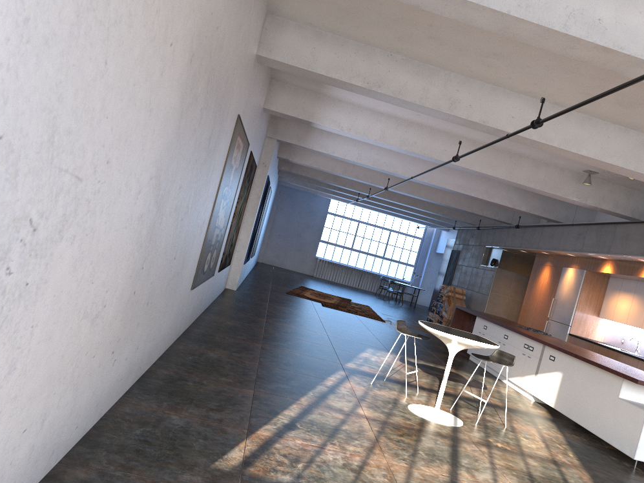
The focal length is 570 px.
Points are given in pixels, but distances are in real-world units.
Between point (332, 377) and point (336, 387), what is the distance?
45 centimetres

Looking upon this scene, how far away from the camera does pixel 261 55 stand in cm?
689

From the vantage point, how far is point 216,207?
6998 mm

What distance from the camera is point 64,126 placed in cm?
204

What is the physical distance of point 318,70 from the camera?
6.93 meters

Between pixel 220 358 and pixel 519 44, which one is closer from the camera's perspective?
pixel 519 44

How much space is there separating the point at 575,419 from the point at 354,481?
477 cm

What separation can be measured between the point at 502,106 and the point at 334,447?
15.7ft

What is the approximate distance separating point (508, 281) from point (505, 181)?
6038 mm

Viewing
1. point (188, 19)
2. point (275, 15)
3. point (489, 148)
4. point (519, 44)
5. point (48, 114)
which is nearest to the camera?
point (48, 114)

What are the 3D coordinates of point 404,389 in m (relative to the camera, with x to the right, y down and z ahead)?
(1.04, 1.87, 7.12)

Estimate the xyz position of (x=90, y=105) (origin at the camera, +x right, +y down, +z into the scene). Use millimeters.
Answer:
(-878, -516, 2225)

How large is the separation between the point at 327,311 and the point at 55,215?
11465mm

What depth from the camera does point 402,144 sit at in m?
9.97

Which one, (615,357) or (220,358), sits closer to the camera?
(220,358)

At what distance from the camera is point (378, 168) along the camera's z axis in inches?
506

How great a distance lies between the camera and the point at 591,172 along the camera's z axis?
9878 millimetres

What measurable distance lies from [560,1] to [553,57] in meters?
1.76

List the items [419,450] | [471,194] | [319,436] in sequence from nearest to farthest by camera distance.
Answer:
[319,436]
[419,450]
[471,194]

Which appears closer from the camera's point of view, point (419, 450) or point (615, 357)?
point (419, 450)

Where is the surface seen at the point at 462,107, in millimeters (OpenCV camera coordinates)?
(1746, -1662, 7073)

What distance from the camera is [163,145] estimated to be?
3541 mm

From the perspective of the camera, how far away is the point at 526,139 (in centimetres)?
721
